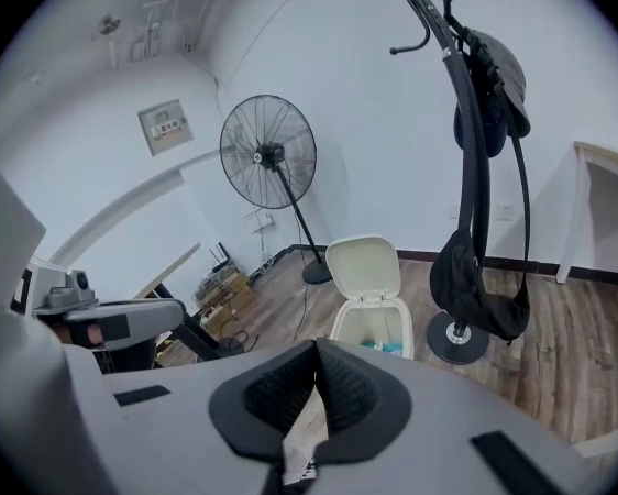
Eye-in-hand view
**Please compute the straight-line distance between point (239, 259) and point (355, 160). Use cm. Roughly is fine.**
163cm

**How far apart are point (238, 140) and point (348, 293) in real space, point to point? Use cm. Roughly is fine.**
123cm

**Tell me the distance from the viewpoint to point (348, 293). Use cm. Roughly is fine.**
52cm

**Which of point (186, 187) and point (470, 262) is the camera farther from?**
point (186, 187)

